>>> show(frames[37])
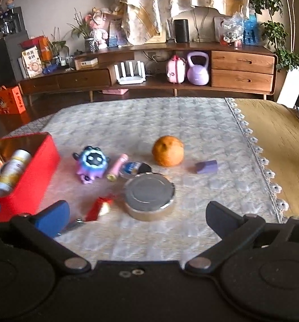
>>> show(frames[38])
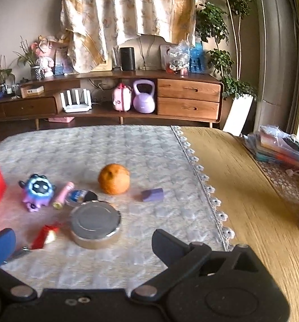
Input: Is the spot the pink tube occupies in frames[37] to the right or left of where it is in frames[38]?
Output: right
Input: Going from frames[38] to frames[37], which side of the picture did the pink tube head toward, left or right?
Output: right
